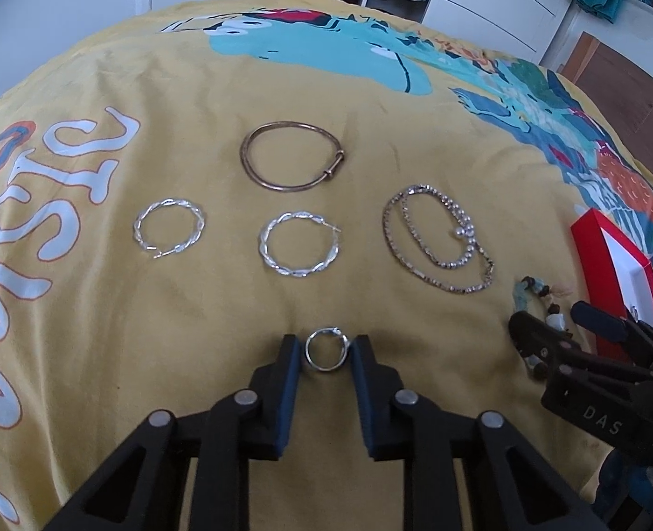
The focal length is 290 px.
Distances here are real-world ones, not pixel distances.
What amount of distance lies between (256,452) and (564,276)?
0.25 meters

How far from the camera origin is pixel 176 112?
17.9 cm

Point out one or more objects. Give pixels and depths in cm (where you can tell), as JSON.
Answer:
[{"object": "bronze wire bangle", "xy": [291, 156]}, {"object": "silver chain bracelets", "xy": [438, 245]}, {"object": "yellow printed bedspread", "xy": [153, 93], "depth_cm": 18.7}, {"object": "small silver ring", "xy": [325, 349]}]

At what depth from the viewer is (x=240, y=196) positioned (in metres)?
0.15

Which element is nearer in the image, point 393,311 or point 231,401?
point 231,401

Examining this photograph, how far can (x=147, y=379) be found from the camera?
0.09 m

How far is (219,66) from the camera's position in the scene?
0.23m

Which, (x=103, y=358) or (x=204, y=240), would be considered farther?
(x=204, y=240)

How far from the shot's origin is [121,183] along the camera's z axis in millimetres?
134

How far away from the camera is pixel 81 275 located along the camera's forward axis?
100mm

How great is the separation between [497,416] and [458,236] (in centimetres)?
12.7

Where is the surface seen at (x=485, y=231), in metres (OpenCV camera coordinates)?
(0.111, -0.024, 0.178)

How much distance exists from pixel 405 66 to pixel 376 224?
1.128 ft

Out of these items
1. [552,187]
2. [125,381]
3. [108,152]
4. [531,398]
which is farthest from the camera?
[552,187]

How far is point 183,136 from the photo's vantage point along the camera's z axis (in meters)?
0.17

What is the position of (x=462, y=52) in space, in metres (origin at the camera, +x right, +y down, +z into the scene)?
(0.413, -0.651, 0.620)

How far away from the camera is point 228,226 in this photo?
0.14 m

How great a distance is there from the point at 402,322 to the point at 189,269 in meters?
0.10
